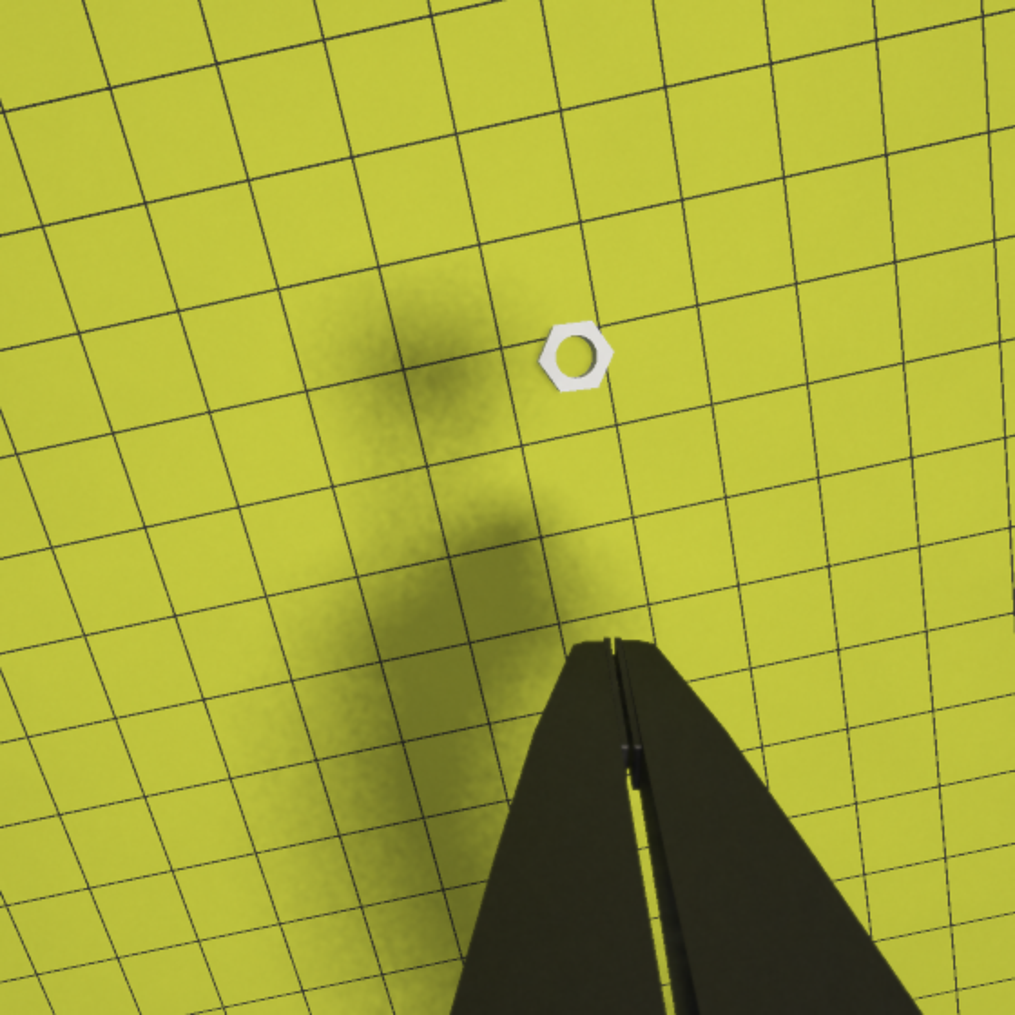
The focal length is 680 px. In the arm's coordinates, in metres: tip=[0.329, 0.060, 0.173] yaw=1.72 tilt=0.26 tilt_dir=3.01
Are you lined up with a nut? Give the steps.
Nut: pixel (597, 361)
Where the gripper would land: (543, 497)
Gap right in the image ≈ 0.015 m
Gap up in the image ≈ 0.042 m
Image right, in the arm's axes = (cos(yaw), sin(yaw)) = (cos(1.72), sin(1.72)) = (-0.149, 0.989)
Image up, in the arm's axes = (-sin(yaw), cos(yaw)) = (-0.989, -0.149)
Move = gap right · image right + gap up · image up = 0.015 · (-0.149, 0.989) + 0.042 · (-0.989, -0.149) = (-0.044, 0.009) m
Target = tip + move = (0.329, 0.060) + (-0.044, 0.009) = (0.285, 0.069) m
Distance to move = √((-0.044)² + 0.009²) = 0.045 m
Lined up (within 0.02 m)? 0.045 ≥ 0.02, so no
